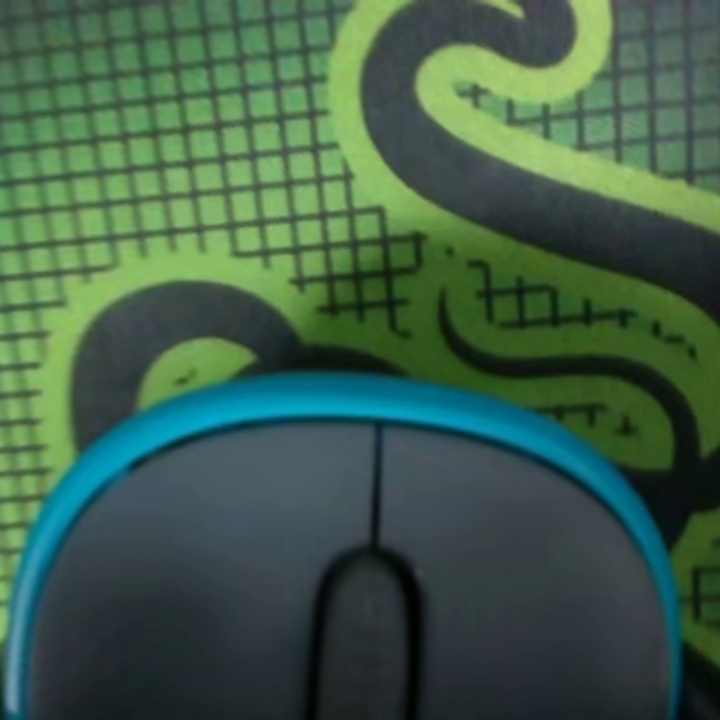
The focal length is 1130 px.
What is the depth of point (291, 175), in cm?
12.9
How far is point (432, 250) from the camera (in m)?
0.129
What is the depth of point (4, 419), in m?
0.143
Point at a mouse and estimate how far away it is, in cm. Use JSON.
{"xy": [345, 637], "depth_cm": 8.5}
